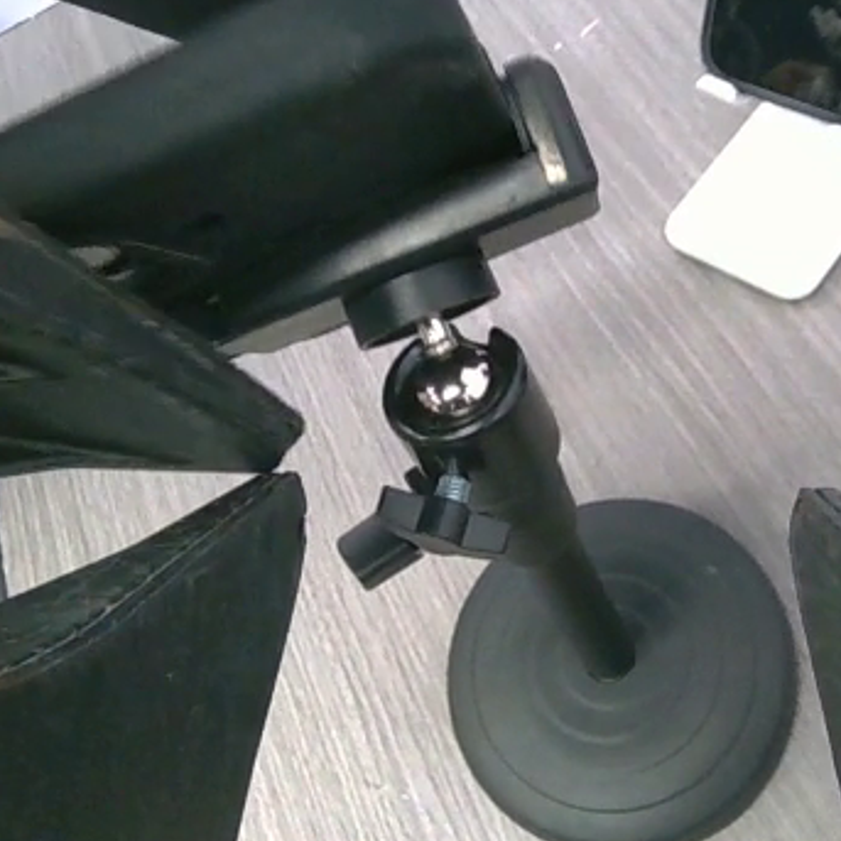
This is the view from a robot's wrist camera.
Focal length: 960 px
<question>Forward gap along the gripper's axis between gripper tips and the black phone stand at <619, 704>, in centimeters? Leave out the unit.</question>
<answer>3.3</answer>
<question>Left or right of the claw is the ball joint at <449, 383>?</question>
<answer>left</answer>
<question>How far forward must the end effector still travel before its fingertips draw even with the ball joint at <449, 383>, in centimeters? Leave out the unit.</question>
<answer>2.8</answer>
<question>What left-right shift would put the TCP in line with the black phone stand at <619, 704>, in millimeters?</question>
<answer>20 right</answer>
